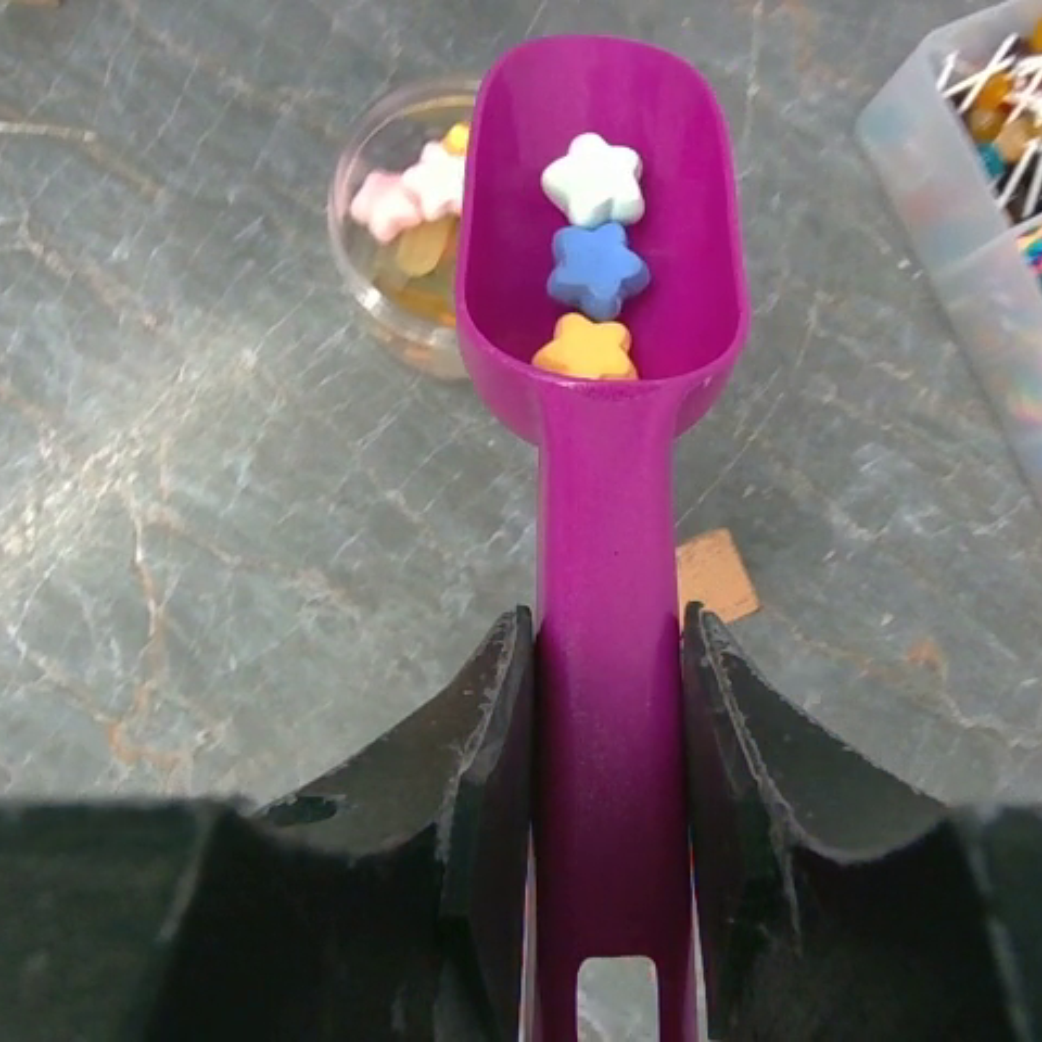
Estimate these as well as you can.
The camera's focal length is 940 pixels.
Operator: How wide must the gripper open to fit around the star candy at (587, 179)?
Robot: roughly 2.3 centimeters
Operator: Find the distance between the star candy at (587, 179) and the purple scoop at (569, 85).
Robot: 3.0 centimeters or so.
